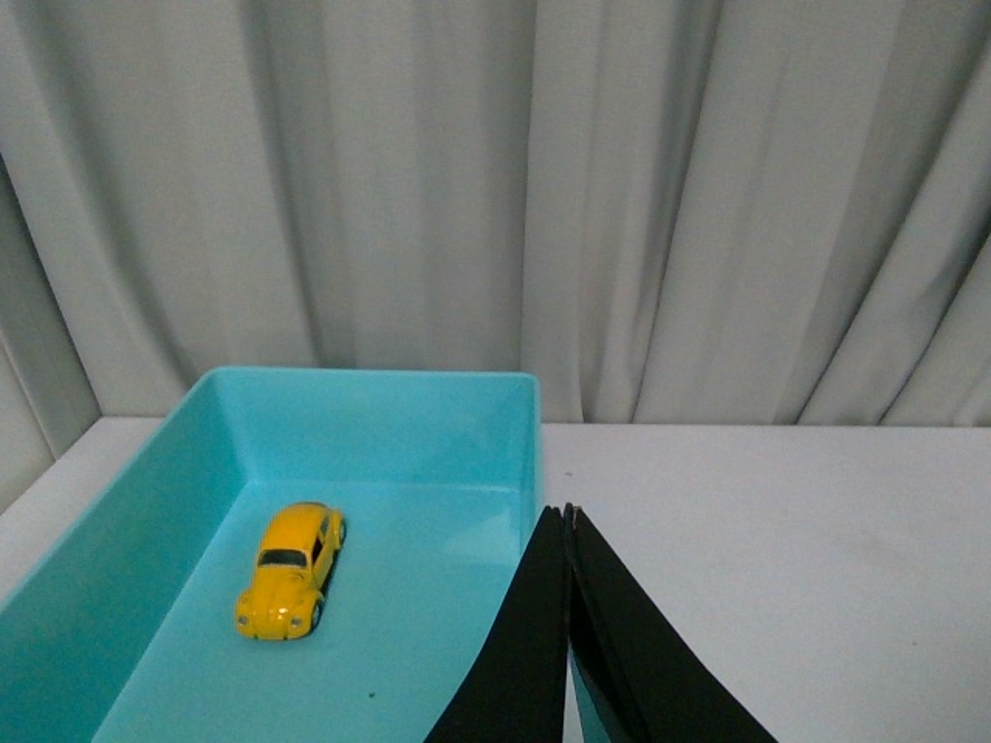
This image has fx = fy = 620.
max dimension of the yellow beetle toy:
4in
